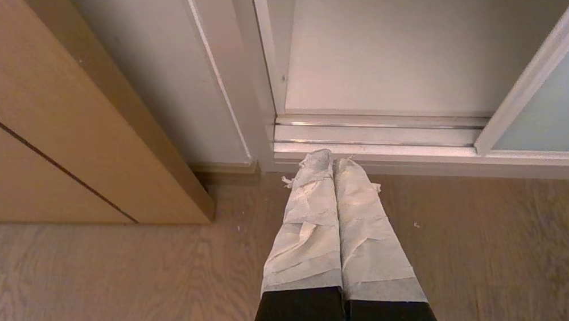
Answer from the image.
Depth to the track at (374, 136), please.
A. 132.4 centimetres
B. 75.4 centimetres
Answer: B
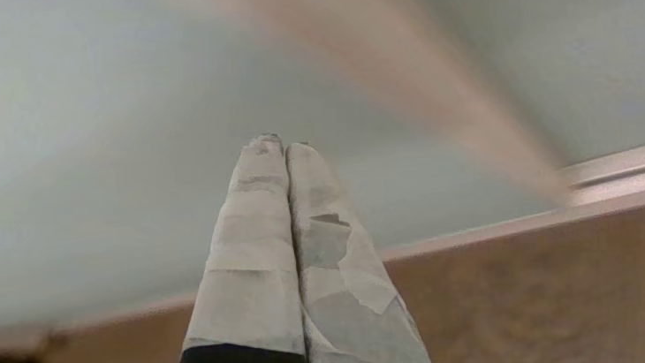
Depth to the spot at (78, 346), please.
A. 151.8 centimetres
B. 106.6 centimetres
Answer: B
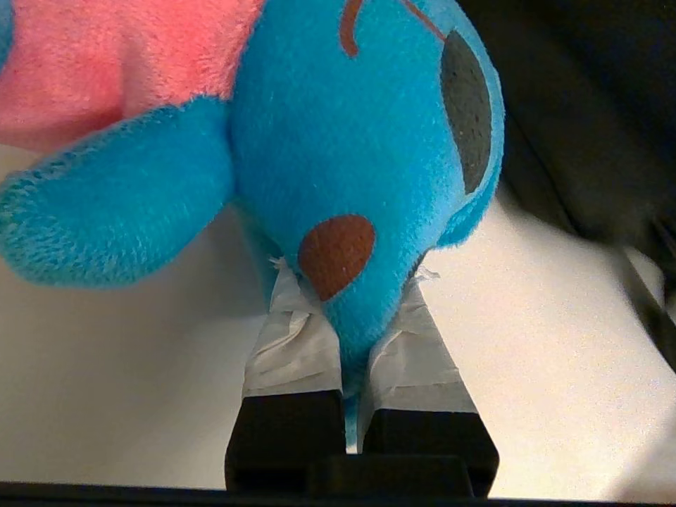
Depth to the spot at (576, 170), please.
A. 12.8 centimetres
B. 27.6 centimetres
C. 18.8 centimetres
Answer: B
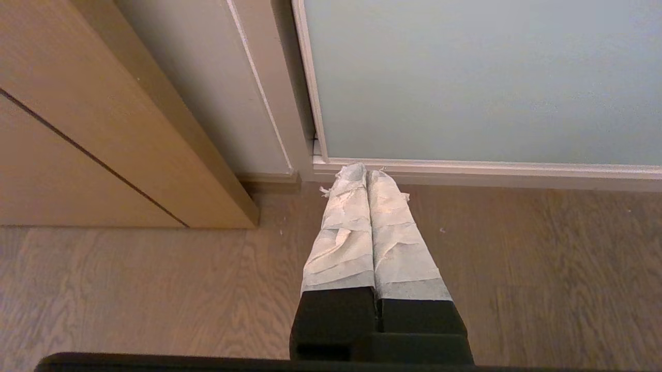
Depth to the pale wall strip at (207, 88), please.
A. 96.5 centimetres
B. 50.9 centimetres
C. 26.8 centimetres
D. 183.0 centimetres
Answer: B
